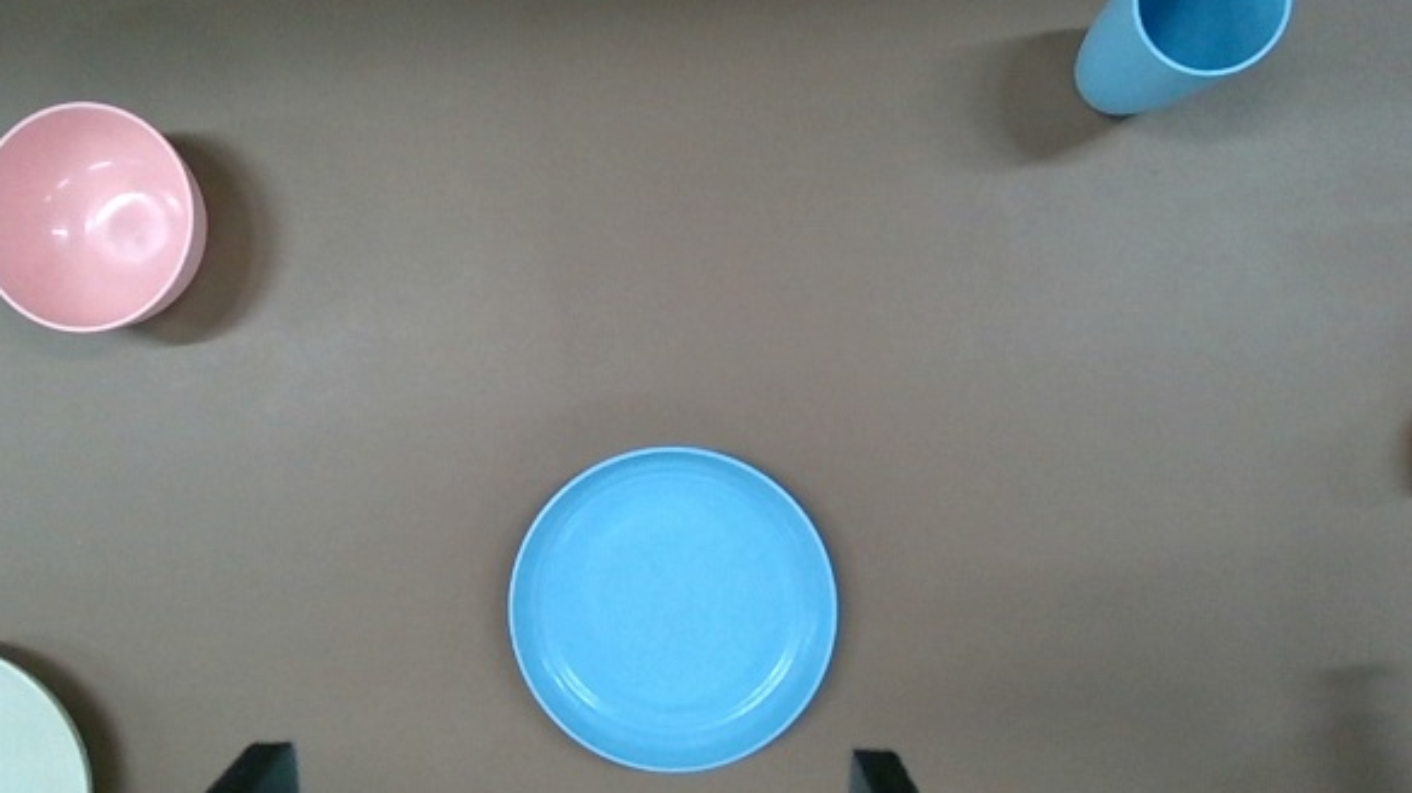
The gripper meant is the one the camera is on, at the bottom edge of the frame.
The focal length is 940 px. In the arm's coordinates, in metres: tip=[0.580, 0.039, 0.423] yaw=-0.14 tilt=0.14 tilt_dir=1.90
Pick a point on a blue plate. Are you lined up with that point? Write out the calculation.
Blue plate: at (673, 591)
Going straight down, the gripper lands at: (663, 532)
Offset right in the image ≈ 0.006 m
Offset up in the image ≈ -0.036 m
Image right, in the arm's axes = (cos(yaw), sin(yaw)) = (cos(-0.14), sin(-0.14)) = (0.990, -0.140)
Image up, in the arm's axes = (-sin(yaw), cos(yaw)) = (0.140, 0.990)
Move = offset right × image right + offset up × image up = 0.006 × (0.990, -0.140) + (-0.036) × (0.140, 0.990) = (0.001, -0.036) m
Goal = tip + move = (0.580, 0.039) + (0.001, -0.036) = (0.581, 0.003) m
Length of the move = √(0.001² + (-0.036)²) = 0.036 m
Lined up (within 0.02 m)? 0.036 ≥ 0.02, so no
